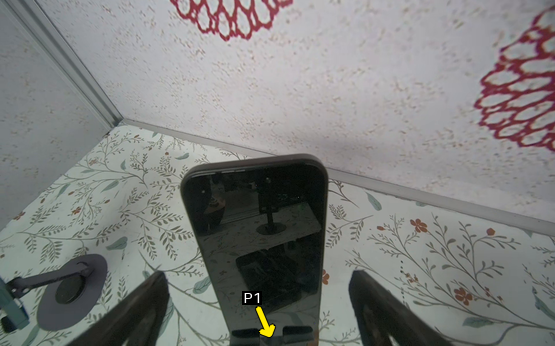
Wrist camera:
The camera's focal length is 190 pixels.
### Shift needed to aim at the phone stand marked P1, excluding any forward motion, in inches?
0.3 right, 3.7 down

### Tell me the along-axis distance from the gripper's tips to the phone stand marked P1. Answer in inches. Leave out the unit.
0.9

